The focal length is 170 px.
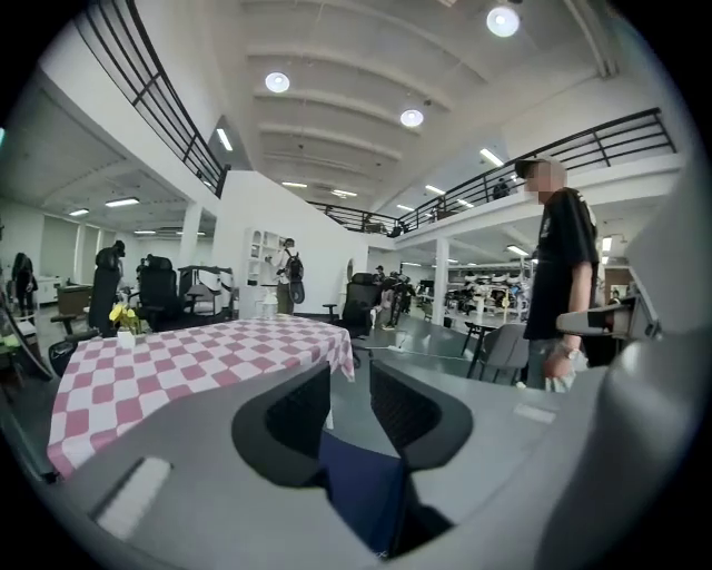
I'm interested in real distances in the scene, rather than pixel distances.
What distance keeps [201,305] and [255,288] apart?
0.87 metres

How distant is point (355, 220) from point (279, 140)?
9.798 feet

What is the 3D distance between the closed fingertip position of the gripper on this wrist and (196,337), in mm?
793

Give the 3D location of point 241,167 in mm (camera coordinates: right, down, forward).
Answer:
(-2722, -3083, 3451)

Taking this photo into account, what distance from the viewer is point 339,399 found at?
1226 mm

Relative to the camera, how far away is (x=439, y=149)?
9.041ft

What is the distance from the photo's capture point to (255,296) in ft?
8.27

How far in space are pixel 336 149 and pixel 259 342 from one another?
477.7cm

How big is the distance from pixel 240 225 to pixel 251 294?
128.4 centimetres

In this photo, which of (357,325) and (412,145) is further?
(412,145)

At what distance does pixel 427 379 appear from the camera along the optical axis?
3.02 inches

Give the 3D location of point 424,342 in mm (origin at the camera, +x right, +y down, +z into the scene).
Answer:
(1303, 964, 2498)

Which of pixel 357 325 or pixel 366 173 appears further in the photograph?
pixel 366 173

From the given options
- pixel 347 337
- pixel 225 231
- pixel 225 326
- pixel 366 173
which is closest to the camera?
pixel 225 326

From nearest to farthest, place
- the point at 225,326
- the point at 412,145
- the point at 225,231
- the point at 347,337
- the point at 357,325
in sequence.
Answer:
the point at 225,326, the point at 347,337, the point at 357,325, the point at 225,231, the point at 412,145

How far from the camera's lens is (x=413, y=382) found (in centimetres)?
7.7

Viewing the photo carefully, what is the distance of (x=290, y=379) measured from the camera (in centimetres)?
7.6

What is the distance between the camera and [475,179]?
90.54 inches

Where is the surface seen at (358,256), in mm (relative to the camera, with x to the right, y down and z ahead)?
(292, -583, 3510)

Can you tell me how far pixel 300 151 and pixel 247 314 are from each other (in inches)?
167.44

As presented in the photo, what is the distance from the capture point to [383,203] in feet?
16.07

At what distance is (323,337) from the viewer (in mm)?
779

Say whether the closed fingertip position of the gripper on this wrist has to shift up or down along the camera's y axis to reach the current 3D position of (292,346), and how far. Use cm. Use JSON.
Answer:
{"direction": "down", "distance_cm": 20.7}

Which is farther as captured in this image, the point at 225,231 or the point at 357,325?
the point at 225,231

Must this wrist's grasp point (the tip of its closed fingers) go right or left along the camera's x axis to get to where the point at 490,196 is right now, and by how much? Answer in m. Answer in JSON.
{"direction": "right", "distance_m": 2.466}

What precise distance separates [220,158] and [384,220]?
4.58 m

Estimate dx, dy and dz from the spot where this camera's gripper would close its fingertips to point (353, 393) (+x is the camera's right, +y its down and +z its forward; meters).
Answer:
(0.064, 0.912, 1.196)
